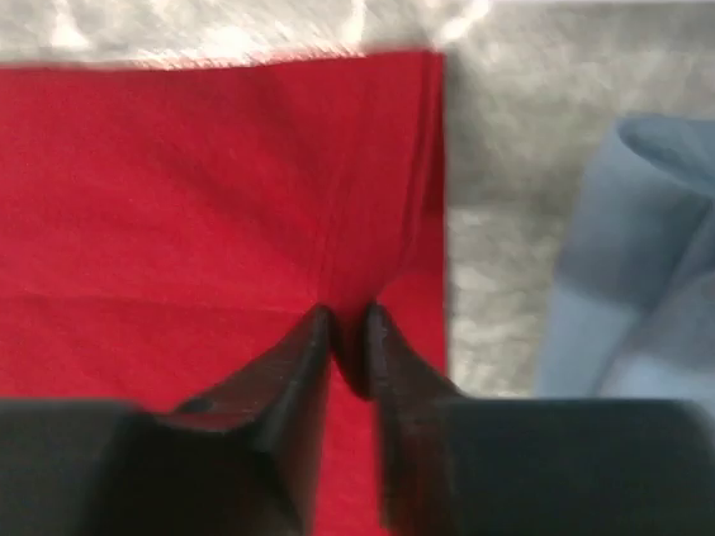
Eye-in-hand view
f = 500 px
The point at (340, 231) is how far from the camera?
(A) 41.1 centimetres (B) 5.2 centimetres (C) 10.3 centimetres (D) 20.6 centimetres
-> D
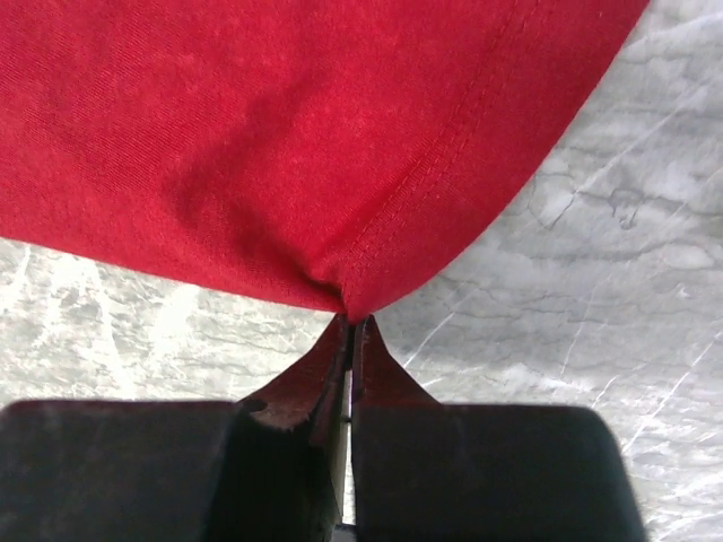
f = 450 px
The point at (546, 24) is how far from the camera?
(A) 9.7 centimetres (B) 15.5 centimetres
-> A
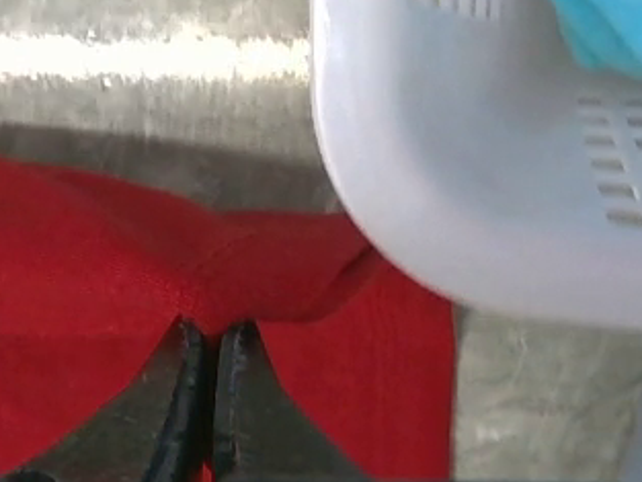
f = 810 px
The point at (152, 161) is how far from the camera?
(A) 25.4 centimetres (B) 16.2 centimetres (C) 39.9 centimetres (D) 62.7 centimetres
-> A
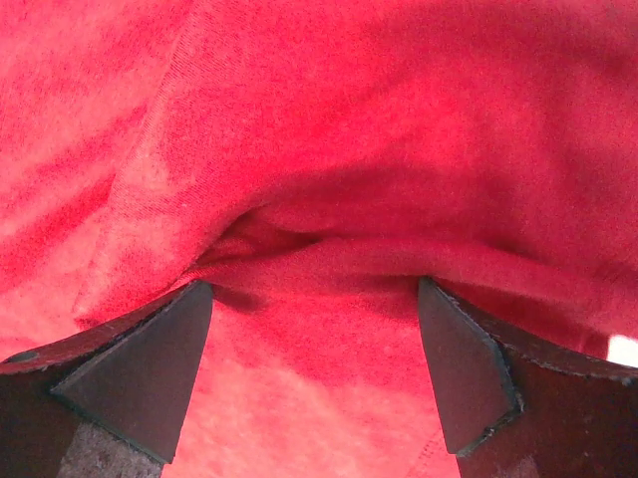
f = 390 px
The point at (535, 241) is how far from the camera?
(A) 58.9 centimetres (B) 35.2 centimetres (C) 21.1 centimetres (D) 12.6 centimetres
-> D
